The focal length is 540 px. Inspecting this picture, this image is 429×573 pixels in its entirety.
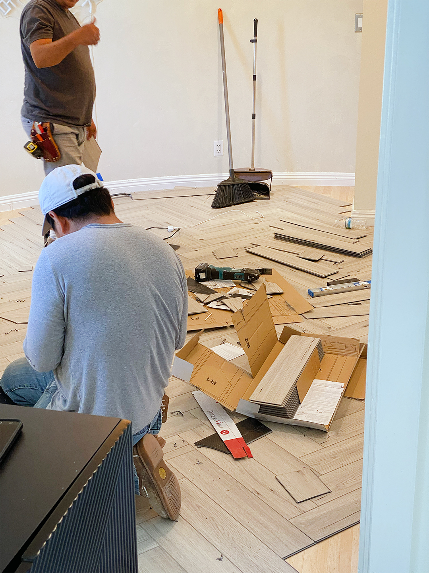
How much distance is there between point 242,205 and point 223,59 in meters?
1.34

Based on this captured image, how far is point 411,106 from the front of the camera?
641 millimetres

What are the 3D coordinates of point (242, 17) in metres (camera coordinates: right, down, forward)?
(0.25, -2.38, 4.78)

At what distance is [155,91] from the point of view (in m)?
4.85

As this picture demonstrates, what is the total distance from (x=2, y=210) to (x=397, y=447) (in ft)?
14.3

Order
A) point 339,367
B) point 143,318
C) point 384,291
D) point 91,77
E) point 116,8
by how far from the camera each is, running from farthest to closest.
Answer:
point 116,8, point 91,77, point 339,367, point 143,318, point 384,291

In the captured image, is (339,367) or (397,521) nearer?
(397,521)

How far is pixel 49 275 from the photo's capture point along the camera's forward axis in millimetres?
1212

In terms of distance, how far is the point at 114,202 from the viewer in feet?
15.3

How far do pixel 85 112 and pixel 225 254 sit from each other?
119cm

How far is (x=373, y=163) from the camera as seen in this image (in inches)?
149

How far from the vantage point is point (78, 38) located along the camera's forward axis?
8.04ft

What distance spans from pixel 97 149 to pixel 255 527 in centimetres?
238

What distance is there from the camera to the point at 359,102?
12.1ft

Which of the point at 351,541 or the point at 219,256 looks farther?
the point at 219,256

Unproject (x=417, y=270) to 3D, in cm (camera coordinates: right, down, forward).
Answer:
(26, -2, 69)

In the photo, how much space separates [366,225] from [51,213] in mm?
3029

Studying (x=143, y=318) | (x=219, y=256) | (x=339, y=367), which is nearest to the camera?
(x=143, y=318)

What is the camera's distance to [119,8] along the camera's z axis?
14.8 ft

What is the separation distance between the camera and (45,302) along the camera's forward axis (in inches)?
48.3

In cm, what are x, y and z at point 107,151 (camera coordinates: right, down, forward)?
(-97, -122, 486)

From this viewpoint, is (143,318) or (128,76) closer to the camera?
(143,318)

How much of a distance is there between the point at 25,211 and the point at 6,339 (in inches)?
90.4
